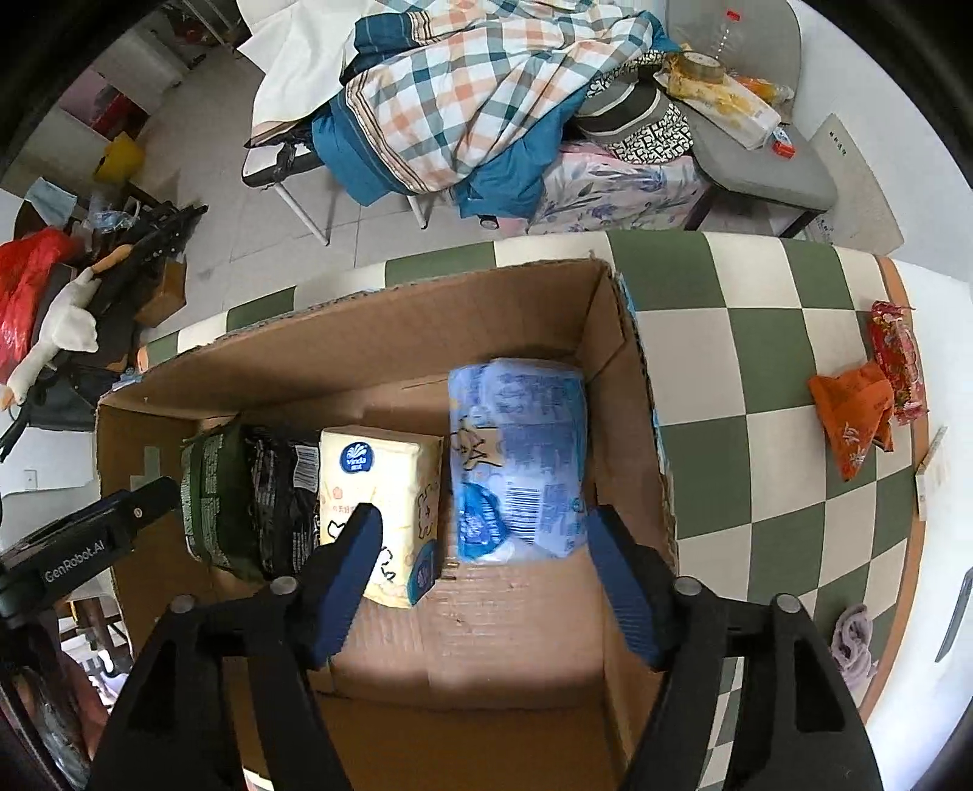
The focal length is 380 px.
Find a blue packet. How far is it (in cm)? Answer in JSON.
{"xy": [518, 415], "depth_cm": 17.8}
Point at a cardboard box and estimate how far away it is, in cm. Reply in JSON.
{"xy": [508, 679], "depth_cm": 20.5}
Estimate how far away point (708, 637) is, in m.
0.05
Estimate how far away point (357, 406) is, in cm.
23.3
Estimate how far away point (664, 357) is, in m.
0.22
